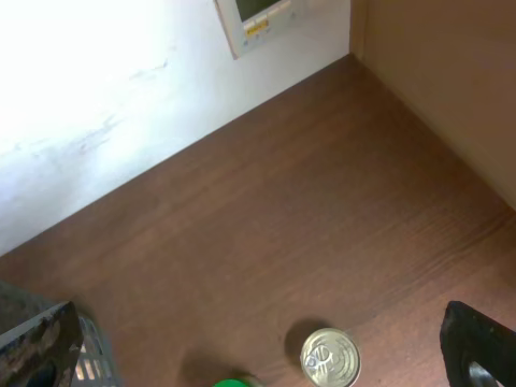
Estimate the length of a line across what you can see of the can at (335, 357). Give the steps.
Real size ≈ 7.4 cm
Edge pixels: (300, 357), (359, 357)
Size in pixels = 359 − 300 = 59 px
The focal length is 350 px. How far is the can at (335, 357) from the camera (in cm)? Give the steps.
Distance = focal length × real size / size in pixels = 350 × 7.4 / 59 = 43.9 cm
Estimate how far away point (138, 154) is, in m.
0.613
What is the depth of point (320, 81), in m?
0.673
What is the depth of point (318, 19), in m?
0.583
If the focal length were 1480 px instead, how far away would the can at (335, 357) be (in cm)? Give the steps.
Distance = focal length × real size / size in pixels = 1480 × 7.4 / 59 = 185.6 cm
